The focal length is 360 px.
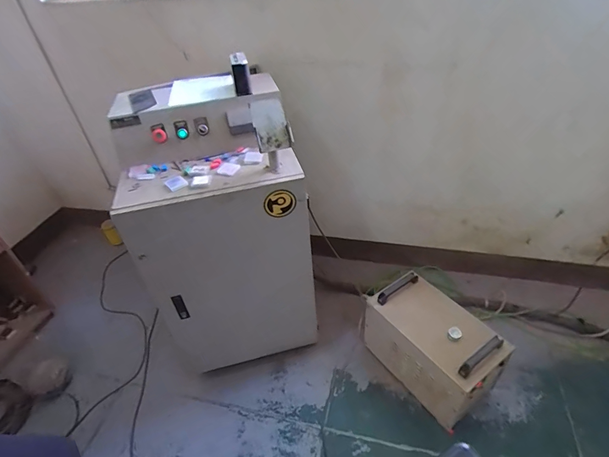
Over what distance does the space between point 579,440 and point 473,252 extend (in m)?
0.864

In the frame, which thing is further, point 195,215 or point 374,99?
point 374,99

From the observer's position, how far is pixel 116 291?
195.2 cm

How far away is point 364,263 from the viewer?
210.9cm

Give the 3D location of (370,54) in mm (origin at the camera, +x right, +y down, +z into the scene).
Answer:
(253, -667, 1392)

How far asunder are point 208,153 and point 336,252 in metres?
1.061

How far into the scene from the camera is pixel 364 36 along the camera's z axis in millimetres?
1326

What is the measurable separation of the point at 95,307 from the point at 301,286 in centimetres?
124.7

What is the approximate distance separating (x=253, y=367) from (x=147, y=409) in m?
0.459

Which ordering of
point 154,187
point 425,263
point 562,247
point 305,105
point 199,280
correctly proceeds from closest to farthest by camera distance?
point 154,187 → point 199,280 → point 305,105 → point 562,247 → point 425,263

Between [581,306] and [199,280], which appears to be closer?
[199,280]

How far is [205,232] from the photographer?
3.921ft

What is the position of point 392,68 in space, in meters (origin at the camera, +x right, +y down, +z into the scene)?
(0.352, -0.637, 1.452)

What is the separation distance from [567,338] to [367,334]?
91.3 centimetres

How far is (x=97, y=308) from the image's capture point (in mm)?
1976

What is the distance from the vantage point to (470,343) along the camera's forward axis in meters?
1.255

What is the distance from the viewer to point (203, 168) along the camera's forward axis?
1.136 meters

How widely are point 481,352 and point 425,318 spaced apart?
0.223 meters

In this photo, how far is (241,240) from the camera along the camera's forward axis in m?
1.255

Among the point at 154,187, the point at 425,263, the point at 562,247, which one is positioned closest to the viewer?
the point at 154,187

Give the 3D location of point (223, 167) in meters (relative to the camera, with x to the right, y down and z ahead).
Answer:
(-0.249, -0.188, 1.127)

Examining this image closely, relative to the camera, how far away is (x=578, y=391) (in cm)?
148.3

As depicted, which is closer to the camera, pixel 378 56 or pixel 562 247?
pixel 378 56
